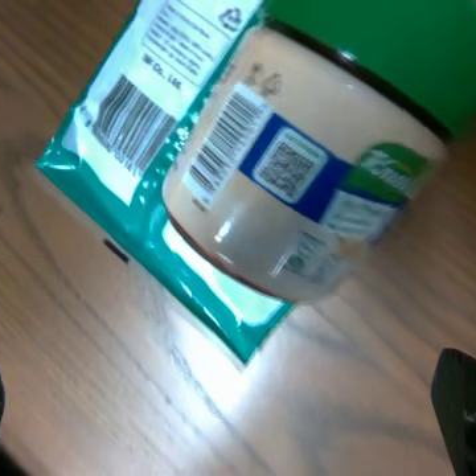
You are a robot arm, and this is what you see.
Would a robot be mistaken if it reported that the green packet seen at (140, 159) appears left of the jar seen at (319, 173) in the camera image?
a) yes
b) no

b)

Poking the jar seen at (319, 173) so it drifts toward the green packet seen at (140, 159): left or right side, as the camera sees it?
a) left
b) right

b)

Pulled directly away from the camera, would the green packet seen at (140, 159) lead the way ahead of the jar seen at (319, 173)?
a) no
b) yes

b)

Imagine walking toward the camera from a point far beyond both objects along its line of sight. Which would you reach second, the green packet seen at (140, 159) or the jar seen at (319, 173)?
a) the jar
b) the green packet

a)

